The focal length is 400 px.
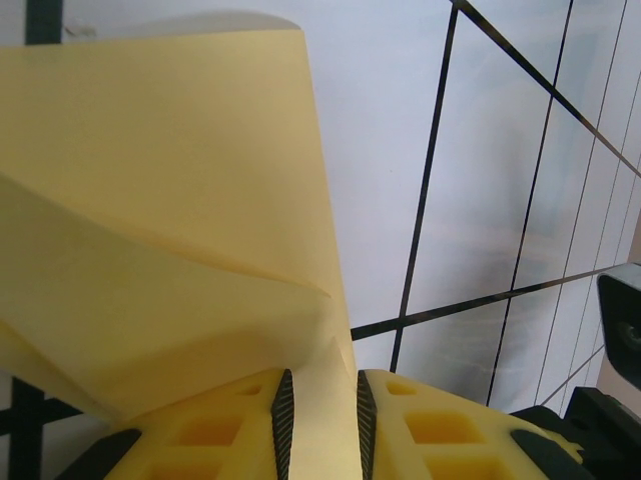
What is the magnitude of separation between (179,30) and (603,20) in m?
0.258

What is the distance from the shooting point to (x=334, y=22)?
3.35 inches

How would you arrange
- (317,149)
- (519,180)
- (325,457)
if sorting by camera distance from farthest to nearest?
(519,180) → (325,457) → (317,149)

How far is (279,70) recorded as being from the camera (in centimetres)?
7.8

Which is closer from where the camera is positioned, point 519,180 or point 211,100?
point 211,100

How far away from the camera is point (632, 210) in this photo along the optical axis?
432 mm

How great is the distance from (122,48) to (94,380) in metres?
0.052

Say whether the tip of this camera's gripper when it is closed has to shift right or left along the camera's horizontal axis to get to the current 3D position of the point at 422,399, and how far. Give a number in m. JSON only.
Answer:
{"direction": "right", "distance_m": 0.018}

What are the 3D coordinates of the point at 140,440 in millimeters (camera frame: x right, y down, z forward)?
(-27, 31, 61)

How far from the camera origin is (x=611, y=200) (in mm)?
336

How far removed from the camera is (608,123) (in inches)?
10.92

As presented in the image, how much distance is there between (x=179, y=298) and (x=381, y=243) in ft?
0.199

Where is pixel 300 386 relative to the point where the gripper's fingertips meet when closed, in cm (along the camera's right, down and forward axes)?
(-0.6, 0.2, 0.4)

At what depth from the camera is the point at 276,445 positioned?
0.253ft

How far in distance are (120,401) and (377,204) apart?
7.5 cm

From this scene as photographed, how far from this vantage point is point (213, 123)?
2.75 inches

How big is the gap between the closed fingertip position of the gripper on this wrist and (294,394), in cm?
0.9

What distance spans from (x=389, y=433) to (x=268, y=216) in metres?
0.046

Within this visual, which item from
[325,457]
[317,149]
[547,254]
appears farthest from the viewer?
[547,254]

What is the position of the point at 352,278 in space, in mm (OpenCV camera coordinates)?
(9, 10, 107)

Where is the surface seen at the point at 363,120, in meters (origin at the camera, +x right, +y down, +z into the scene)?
(0.011, -0.030, 0.098)

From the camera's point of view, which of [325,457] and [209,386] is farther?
[325,457]

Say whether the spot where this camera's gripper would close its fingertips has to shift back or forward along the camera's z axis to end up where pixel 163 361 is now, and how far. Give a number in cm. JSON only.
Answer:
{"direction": "back", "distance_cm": 2.3}

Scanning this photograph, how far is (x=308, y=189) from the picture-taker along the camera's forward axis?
0.088 meters

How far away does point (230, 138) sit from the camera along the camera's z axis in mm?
73

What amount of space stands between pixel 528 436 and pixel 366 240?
0.059 meters

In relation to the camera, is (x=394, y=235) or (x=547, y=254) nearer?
(x=394, y=235)
